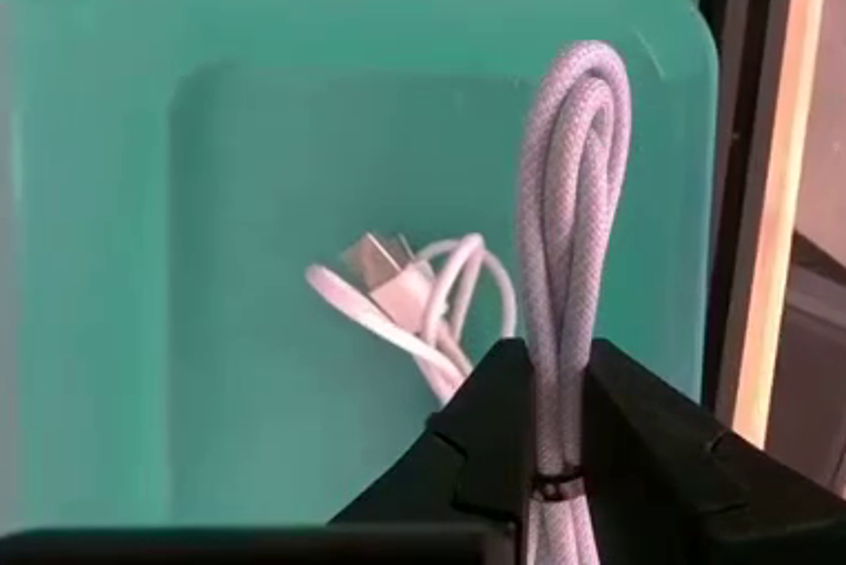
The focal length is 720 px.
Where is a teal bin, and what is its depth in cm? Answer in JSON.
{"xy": [94, 216], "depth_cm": 17.6}
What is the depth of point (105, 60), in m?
0.175
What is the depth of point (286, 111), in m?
0.184
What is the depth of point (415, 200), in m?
0.192
